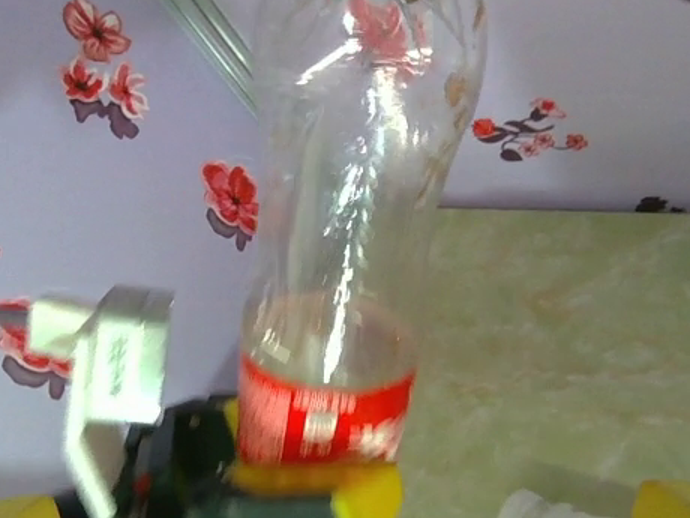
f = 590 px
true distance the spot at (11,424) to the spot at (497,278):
20.4 in
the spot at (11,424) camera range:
22.5 in
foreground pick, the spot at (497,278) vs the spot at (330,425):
the spot at (330,425)
